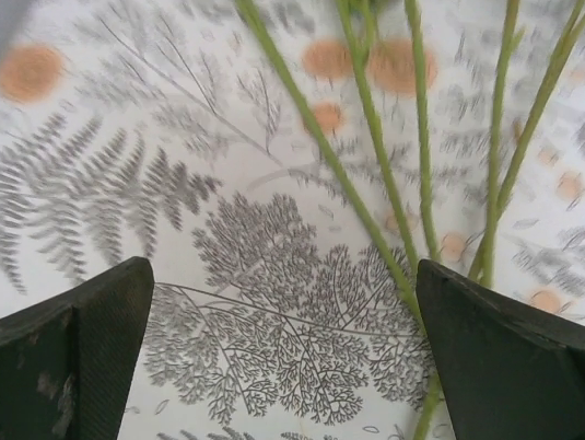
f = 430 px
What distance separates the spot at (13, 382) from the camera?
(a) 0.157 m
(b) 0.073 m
b
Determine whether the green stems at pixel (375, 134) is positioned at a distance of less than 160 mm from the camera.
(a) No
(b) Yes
a
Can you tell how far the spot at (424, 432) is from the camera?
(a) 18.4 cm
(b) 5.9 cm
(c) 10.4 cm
a
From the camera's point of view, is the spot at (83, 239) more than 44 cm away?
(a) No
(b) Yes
a
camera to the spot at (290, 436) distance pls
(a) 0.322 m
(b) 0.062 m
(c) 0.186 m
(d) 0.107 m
c
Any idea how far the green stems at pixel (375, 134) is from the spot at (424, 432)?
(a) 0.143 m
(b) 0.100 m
a
